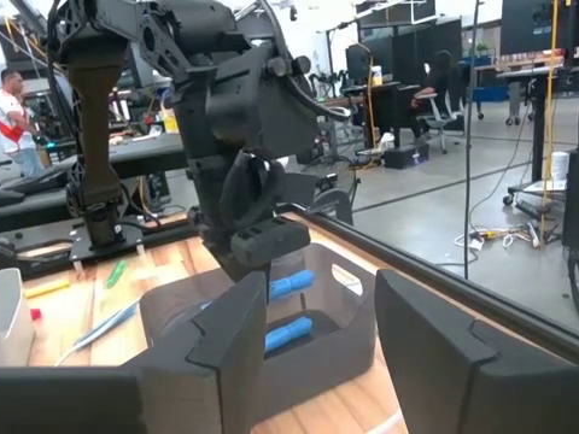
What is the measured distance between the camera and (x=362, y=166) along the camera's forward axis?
491.4 cm

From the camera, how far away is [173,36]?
0.974 feet

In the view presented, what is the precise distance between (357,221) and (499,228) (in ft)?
3.40

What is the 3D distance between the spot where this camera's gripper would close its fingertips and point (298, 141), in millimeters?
191

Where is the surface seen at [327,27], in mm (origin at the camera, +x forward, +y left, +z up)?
(4896, -476, 2382)

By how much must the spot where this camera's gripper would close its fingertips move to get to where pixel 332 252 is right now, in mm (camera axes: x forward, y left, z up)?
(296, -34, -18)

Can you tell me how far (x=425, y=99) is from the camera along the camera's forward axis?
433.7 cm

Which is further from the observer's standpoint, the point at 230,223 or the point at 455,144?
the point at 455,144

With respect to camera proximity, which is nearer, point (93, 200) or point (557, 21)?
point (93, 200)

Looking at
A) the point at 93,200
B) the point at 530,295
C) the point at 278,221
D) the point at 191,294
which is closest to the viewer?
the point at 278,221

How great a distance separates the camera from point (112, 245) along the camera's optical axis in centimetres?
70.6

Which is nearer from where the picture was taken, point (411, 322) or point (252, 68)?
point (411, 322)

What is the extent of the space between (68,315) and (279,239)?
39.2 cm

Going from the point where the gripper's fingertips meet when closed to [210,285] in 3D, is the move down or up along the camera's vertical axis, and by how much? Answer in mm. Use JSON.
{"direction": "down", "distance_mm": 50}

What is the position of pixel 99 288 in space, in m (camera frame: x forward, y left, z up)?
(0.596, 0.293, -0.111)

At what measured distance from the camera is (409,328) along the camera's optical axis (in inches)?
3.32

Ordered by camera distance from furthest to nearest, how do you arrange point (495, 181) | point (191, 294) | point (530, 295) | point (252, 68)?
point (495, 181), point (530, 295), point (191, 294), point (252, 68)

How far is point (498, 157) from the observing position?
416.8cm

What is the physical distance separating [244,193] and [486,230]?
268.9cm

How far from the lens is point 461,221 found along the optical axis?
113.69 inches

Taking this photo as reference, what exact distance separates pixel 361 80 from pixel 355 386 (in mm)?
4851

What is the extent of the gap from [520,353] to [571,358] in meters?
0.35

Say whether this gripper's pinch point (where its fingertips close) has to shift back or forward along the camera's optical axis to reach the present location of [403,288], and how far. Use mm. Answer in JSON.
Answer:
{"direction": "back", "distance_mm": 18}

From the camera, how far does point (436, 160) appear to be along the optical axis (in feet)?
15.49

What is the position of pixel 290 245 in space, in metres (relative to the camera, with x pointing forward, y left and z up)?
(0.300, 0.000, -0.022)

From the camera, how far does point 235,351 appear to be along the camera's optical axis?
67 millimetres

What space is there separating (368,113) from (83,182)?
4.51m
